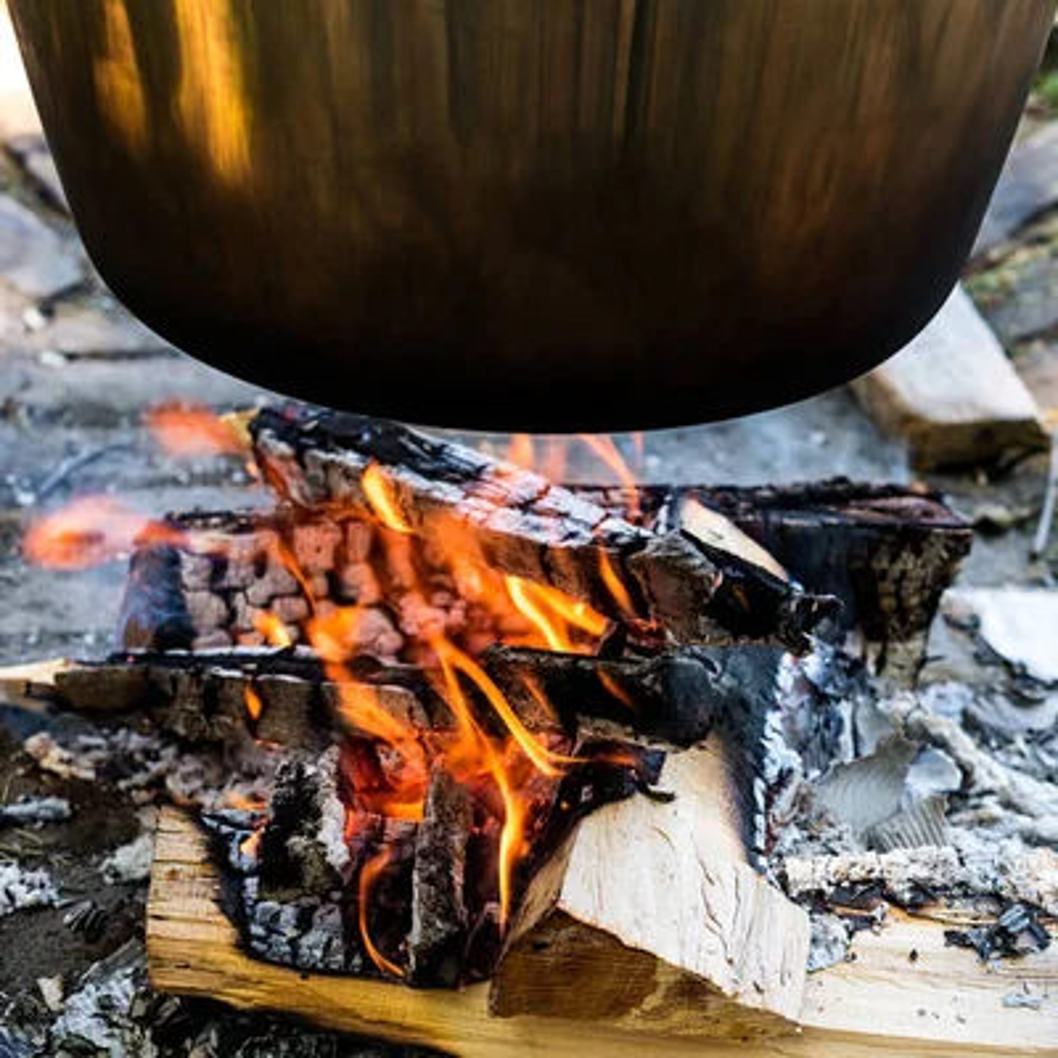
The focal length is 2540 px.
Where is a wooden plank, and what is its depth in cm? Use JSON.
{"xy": [458, 1024], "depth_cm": 84.0}
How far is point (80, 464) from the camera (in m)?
1.13
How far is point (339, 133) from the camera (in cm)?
67.6
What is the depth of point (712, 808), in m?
0.86
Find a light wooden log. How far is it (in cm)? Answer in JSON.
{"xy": [662, 916], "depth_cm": 80.8}
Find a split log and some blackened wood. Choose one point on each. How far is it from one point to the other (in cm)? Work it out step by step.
Split log: pixel (353, 567), depth ≈ 95.8 cm
Blackened wood: pixel (403, 691), depth ≈ 88.5 cm
Gap across the image ≈ 5.2 cm
Depth gap = 95.8 − 88.5 = 7.3 cm
Distance = √(gap across the image² + depth gap²) = √(5.2² + 7.3²) = 9.0 cm
